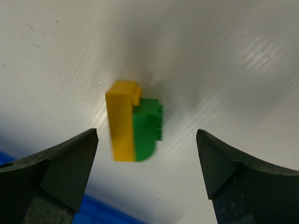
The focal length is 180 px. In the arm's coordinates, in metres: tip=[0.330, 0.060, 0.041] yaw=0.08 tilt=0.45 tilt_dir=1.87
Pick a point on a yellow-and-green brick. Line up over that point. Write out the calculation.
Yellow-and-green brick: pixel (133, 126)
Where the gripper would land: (146, 134)
Error right in the image ≈ -0.008 m
Error up in the image ≈ 0.012 m
Image right, in the arm's axes = (cos(yaw), sin(yaw)) = (cos(0.08), sin(0.08)) = (0.997, 0.080)
Image up, in the arm's axes = (-sin(yaw), cos(yaw)) = (-0.080, 0.997)
Move = error right × image right + error up × image up = -0.008 × (0.997, 0.080) + 0.012 × (-0.080, 0.997) = (-0.009, 0.011) m
Target = tip + move = (0.330, 0.060) + (-0.009, 0.011) = (0.321, 0.071) m
Length of the move = √((-0.009)² + 0.011²) = 0.014 m
Already lined up (within 0.02 m)? 0.014 < 0.02, so yes
